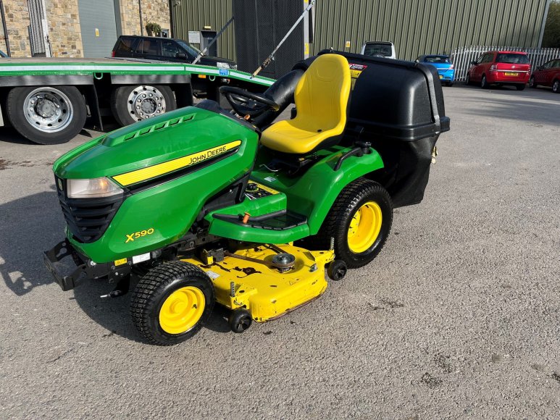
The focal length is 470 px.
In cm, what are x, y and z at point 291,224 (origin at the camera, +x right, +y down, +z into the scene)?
(8, 10, 312)

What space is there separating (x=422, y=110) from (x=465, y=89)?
49.5 feet

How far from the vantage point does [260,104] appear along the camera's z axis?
363 cm

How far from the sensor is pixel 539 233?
14.1 feet

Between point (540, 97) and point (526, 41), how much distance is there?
787 cm

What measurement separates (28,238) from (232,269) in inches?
81.8

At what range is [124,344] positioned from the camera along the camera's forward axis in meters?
2.67

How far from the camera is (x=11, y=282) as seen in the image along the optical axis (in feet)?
10.8

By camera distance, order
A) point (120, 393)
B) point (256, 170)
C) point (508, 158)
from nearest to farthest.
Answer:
point (120, 393) < point (256, 170) < point (508, 158)

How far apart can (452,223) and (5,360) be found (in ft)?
12.4

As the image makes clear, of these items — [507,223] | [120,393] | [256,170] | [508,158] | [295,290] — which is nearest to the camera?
[120,393]

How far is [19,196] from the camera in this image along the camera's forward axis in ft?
16.1

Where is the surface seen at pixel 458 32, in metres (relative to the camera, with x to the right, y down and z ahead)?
(7.80, -7.78, 20.42)

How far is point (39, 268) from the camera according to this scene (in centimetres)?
347

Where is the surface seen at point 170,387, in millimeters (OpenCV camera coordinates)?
(-551, 896, 2350)

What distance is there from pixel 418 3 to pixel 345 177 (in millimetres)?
19955

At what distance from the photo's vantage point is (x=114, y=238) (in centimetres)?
246

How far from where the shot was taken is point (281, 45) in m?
9.01

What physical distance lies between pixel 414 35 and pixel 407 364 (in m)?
20.8

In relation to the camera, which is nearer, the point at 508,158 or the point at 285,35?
the point at 508,158

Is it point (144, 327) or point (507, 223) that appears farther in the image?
point (507, 223)

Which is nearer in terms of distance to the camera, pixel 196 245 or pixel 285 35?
pixel 196 245

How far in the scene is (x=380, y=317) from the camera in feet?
9.73
